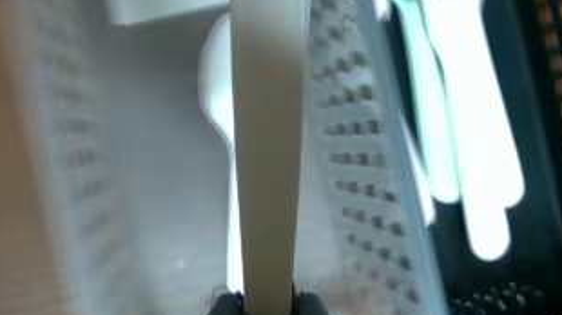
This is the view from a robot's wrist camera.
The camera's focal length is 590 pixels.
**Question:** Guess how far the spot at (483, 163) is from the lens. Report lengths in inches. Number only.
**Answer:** 12

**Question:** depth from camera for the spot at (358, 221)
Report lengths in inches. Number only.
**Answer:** 11

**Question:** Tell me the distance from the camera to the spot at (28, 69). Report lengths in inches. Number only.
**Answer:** 11

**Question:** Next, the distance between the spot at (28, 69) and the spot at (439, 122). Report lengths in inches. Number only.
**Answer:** 8

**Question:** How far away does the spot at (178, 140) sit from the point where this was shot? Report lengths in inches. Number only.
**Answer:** 11

